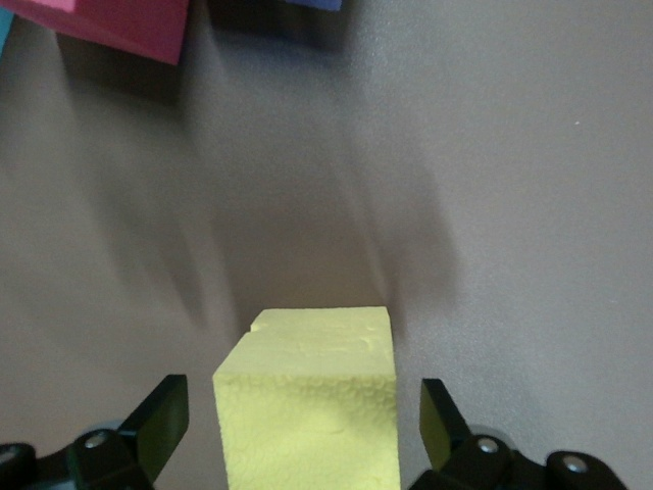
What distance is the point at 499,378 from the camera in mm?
181

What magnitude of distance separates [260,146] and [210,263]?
0.195ft

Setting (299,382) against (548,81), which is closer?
(299,382)

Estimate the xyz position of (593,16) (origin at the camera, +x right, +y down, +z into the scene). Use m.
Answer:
(0.101, -0.089, 0.150)

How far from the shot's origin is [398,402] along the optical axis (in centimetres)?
18.9

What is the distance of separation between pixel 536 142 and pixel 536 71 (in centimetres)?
2.7

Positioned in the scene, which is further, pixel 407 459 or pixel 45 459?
pixel 407 459

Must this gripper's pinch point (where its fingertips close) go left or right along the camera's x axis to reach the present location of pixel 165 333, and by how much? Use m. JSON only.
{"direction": "left", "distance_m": 0.071}

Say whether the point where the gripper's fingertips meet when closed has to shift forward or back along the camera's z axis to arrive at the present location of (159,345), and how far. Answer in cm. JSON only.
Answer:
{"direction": "forward", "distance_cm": 3.4}

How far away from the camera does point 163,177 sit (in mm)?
181

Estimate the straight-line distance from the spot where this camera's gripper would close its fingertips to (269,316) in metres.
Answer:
0.038

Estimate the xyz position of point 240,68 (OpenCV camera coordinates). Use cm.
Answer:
(-3.8, -7.7, 16.8)

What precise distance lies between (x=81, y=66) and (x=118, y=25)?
2.39 inches

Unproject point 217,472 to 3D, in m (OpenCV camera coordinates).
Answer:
(-0.059, 0.118, 0.208)

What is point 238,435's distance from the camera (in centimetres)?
12.5

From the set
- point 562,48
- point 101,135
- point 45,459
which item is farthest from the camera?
point 101,135

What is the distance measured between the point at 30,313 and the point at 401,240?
193 mm

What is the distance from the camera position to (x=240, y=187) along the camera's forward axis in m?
0.178

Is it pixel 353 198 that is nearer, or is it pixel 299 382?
pixel 299 382

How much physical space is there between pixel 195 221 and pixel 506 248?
0.140 metres

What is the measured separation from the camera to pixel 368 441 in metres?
0.120

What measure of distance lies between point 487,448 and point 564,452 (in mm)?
19

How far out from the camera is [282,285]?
0.605ft

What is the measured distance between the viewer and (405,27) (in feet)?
0.519

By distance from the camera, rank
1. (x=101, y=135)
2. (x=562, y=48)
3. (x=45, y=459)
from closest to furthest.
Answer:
(x=45, y=459)
(x=562, y=48)
(x=101, y=135)

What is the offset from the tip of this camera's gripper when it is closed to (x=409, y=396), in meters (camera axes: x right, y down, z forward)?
(0.048, 0.008, 0.024)

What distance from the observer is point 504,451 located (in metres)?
0.101
